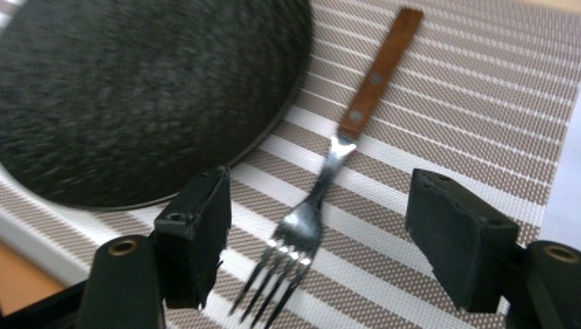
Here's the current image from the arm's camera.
* **viewer distance to the single brown-and-white striped placemat located at [481, 103]:** 16.9 centimeters.
* **additional distance the surface at [450, 102] beyond the surface at [225, 315]:** 2.3 centimeters.
* **the surface at [451, 51] camera depth:** 18.4 centimeters.
* **distance from camera to the surface at [124, 226]:** 17.0 centimeters.
* **range to the surface at [36, 107]:** 18.8 centimeters.
* **distance from the single brown-and-white striped placemat located at [481, 103] to the surface at [555, 21]:** 7.7 centimeters.
* **distance between the surface at [450, 102] and the surface at [36, 107]:** 25.4 centimeters.
* **measured depth of the surface at [555, 21]:** 18.3 centimeters.
